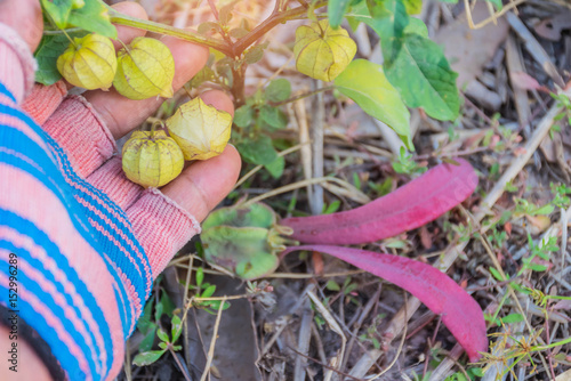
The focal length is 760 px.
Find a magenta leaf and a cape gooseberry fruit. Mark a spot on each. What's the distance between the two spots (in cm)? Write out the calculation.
Magenta leaf: pixel (424, 291), depth ≈ 27.1 cm
Cape gooseberry fruit: pixel (200, 129), depth ≈ 25.5 cm
Gap across the image ≈ 9.7 cm
Depth gap = 27.1 - 25.5 = 1.6 cm
Straight-line distance = √(gap across the image² + depth gap²) = √(9.7² + 1.6²) = 9.8 cm
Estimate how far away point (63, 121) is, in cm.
26.5
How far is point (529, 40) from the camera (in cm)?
32.5
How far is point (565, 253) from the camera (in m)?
0.294
